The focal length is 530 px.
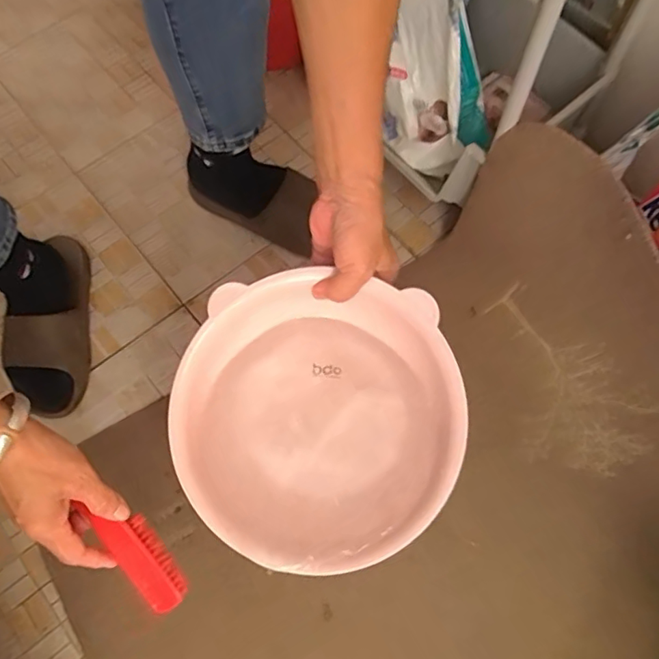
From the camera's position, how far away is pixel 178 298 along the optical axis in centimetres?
72.3

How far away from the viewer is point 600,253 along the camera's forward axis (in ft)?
1.800

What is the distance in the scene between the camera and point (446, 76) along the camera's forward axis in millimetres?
638

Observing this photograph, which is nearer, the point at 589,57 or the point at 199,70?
the point at 199,70

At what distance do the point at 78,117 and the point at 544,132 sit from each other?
25.96 inches

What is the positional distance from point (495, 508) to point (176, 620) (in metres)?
0.397

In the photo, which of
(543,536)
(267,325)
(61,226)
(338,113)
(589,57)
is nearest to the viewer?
(338,113)

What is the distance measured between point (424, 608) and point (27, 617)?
18.00 inches

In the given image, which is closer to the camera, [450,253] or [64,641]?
[64,641]

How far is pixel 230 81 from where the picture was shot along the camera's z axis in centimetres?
55.3

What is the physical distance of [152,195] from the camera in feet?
2.585

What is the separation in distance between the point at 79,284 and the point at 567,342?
61.8 cm

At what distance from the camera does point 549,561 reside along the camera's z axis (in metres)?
0.577

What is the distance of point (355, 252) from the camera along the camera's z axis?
45.5 centimetres

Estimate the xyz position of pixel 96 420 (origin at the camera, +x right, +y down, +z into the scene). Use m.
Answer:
(-0.292, 0.115, 0.639)

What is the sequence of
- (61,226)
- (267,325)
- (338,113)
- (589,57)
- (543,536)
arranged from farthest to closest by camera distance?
(61,226), (589,57), (543,536), (267,325), (338,113)

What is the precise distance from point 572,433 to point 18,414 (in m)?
0.581

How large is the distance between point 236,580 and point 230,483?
16.7 centimetres

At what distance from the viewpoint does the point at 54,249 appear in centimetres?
70.4

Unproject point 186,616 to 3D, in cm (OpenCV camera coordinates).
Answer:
(-16.6, 33.3, 56.2)

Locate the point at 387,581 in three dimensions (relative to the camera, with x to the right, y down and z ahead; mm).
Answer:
(68, 295, 578)

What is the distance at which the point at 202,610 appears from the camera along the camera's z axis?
0.564 meters

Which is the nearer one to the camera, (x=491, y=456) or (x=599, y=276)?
(x=599, y=276)
